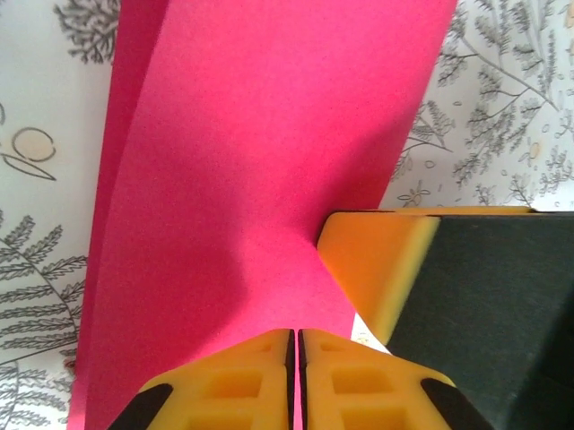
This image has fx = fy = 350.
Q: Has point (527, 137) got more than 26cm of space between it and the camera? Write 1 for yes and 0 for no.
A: 0
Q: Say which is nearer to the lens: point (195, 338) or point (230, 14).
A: Point (230, 14)
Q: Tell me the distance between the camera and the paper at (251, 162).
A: Approx. 9.8cm
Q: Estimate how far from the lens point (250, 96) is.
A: Approx. 9.2cm
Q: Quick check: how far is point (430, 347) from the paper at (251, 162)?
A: Approx. 6.6cm
